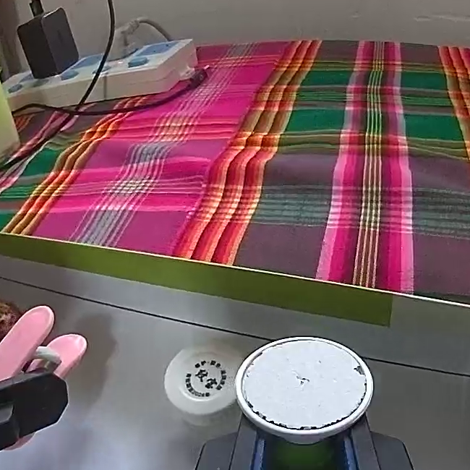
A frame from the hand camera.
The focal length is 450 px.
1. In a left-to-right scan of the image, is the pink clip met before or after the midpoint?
before
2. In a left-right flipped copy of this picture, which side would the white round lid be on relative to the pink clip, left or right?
left
